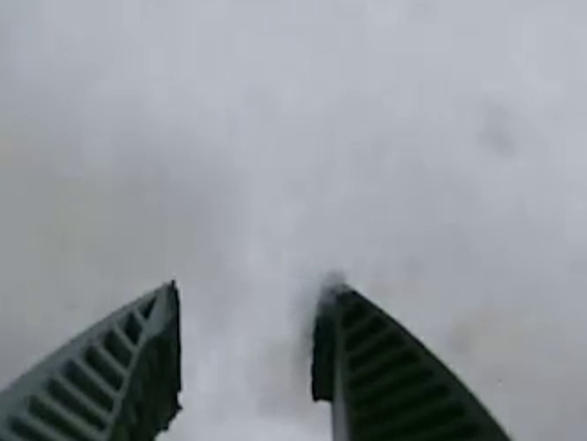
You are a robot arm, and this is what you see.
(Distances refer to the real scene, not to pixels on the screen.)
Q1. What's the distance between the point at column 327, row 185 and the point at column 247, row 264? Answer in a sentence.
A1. The segment joining the point at column 327, row 185 and the point at column 247, row 264 has a length of 0.023 m.

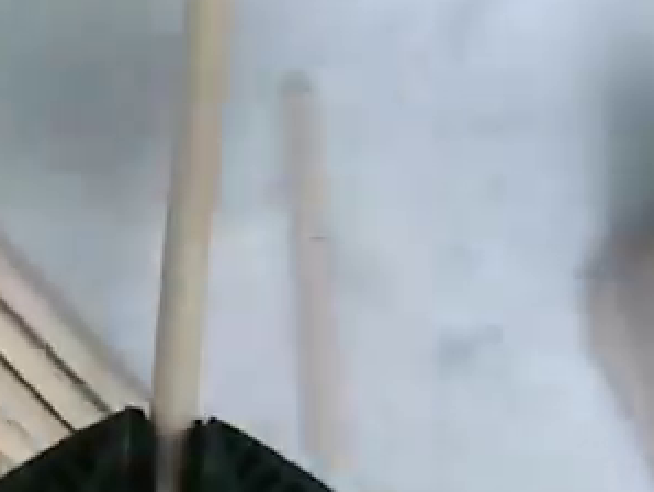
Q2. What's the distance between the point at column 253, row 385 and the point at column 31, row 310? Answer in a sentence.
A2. The segment joining the point at column 253, row 385 and the point at column 31, row 310 has a length of 0.043 m.

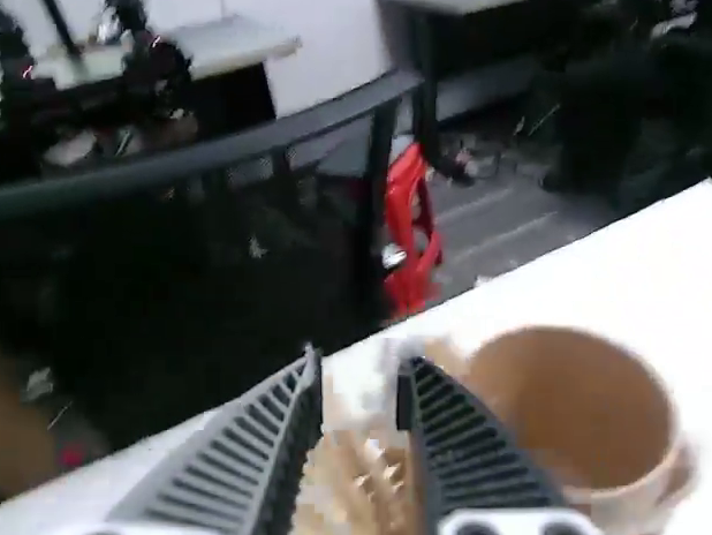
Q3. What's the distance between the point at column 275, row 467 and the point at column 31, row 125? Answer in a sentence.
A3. The segment joining the point at column 275, row 467 and the point at column 31, row 125 has a length of 1.179 m.

